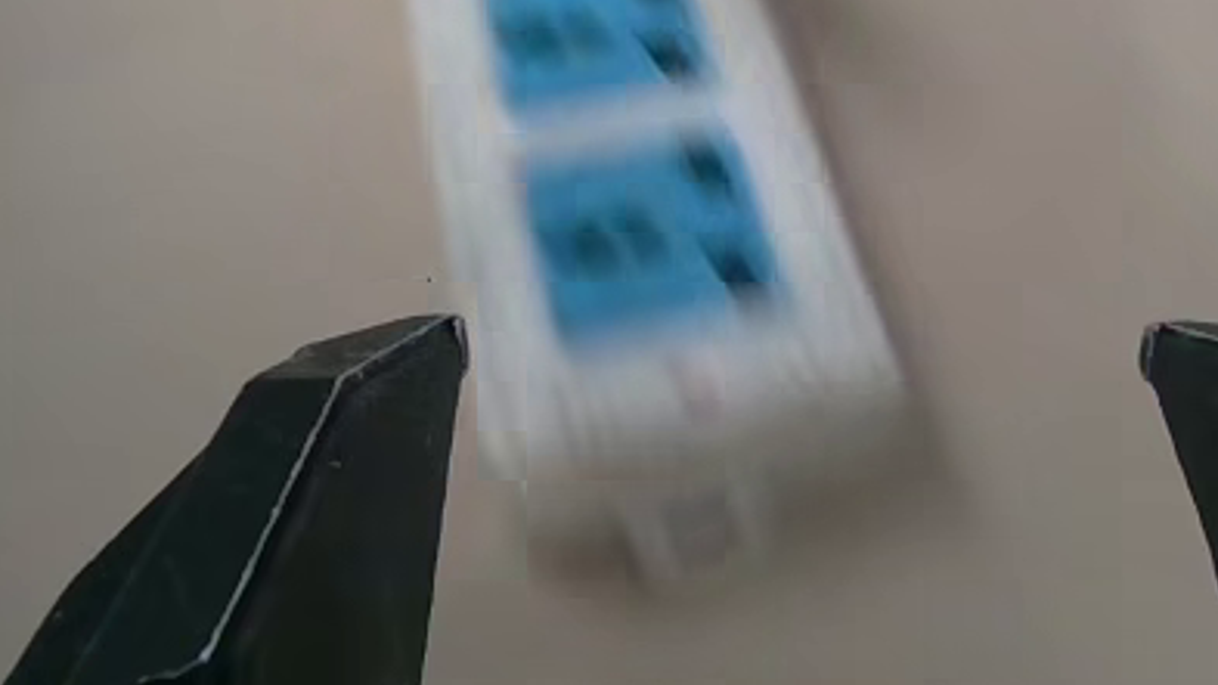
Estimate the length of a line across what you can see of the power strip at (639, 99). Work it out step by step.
Actual size ≈ 5.9 cm
Opposite edges: (438, 173), (779, 49)
Size in pixels = √((779 − 438)² + (173 − 49)²) = 363 px
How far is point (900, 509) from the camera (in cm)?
18.4
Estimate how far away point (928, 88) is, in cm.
23.4
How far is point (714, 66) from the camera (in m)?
0.20
